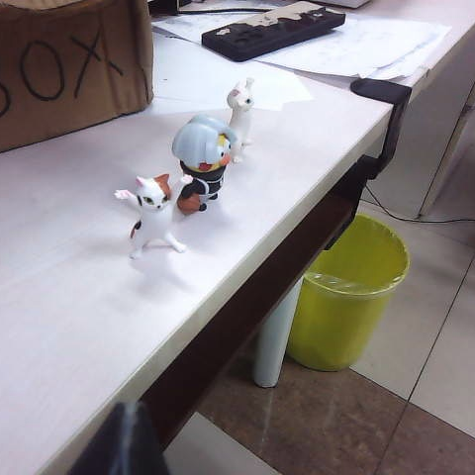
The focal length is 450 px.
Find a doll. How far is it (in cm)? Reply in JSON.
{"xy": [201, 145], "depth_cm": 26.8}
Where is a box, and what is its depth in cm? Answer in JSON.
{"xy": [10, 74], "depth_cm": 34.4}
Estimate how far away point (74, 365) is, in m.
0.22
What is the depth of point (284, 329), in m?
0.89
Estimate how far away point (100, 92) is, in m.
0.39
